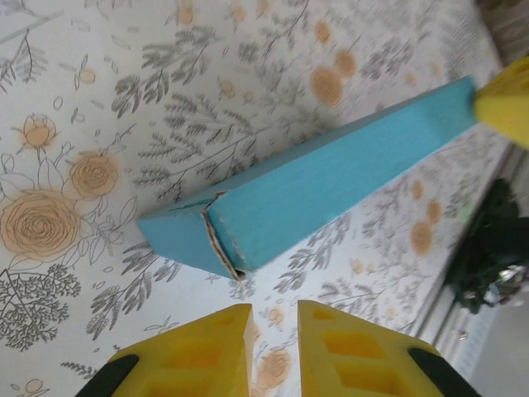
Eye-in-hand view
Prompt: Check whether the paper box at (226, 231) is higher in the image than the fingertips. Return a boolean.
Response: True.

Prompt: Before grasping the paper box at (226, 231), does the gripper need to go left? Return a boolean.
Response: true

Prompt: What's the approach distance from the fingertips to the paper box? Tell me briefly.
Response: The paper box is 0.022 m ahead.

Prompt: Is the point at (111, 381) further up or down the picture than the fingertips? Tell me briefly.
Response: The point at (111, 381) is further down in the picture.

